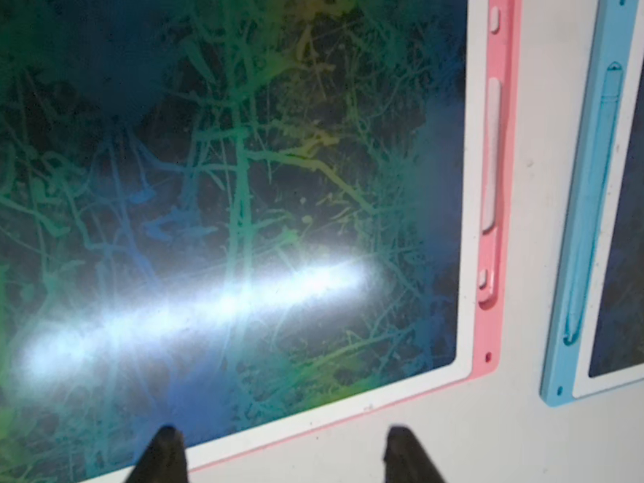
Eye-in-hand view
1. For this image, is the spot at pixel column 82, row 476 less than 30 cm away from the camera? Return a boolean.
true
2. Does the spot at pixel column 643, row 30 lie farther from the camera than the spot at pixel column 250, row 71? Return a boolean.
true
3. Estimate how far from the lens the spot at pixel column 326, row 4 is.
15.4 cm, roughly.
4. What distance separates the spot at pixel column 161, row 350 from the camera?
Its depth is about 17.3 cm.
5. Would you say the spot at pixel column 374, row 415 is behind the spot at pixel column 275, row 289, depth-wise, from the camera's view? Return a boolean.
true
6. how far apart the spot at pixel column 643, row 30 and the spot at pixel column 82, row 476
The distance is about 27.5 cm.
